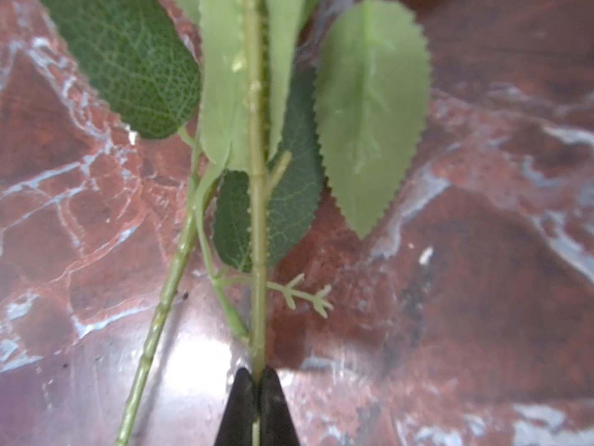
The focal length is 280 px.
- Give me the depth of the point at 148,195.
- about 91 millimeters
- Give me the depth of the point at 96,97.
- about 85 millimeters
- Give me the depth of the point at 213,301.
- about 99 millimeters
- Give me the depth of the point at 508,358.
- about 105 millimeters
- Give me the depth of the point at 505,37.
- about 86 millimeters
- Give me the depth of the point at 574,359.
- about 105 millimeters
